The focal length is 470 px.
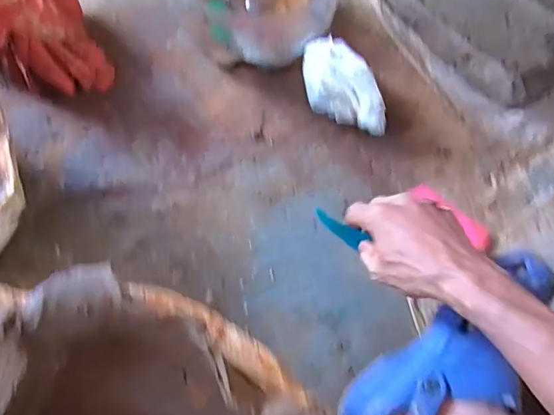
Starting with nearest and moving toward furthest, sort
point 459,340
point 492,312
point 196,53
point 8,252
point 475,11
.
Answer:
point 492,312 < point 459,340 < point 8,252 < point 475,11 < point 196,53

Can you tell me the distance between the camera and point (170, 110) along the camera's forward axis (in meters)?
0.642

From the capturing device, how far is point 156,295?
39.9cm

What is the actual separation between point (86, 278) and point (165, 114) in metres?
0.328

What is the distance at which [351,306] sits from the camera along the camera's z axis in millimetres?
552

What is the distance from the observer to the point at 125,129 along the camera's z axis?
2.059 ft

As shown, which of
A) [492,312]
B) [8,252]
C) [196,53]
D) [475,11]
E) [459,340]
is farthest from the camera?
[196,53]

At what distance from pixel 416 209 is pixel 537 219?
271 mm

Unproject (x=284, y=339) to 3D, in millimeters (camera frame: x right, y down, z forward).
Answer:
(8, 147, 539)

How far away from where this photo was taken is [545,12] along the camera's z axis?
0.547 meters

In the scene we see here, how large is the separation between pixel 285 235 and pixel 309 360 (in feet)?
0.479

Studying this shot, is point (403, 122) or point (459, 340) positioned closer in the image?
point (459, 340)

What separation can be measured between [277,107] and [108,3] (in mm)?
328

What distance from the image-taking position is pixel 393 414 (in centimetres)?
44.3

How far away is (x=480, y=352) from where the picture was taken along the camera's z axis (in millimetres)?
448

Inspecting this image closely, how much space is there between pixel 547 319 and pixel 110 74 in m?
0.582

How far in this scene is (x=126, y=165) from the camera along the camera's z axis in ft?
1.999

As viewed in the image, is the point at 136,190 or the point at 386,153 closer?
the point at 136,190

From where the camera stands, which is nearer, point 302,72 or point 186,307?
point 186,307

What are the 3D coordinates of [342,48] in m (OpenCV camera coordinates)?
(0.091, -0.221, 0.636)

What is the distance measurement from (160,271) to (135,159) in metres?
0.159

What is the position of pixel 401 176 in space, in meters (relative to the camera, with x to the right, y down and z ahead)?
(0.168, -0.043, 0.638)

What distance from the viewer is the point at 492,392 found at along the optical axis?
43.8 centimetres
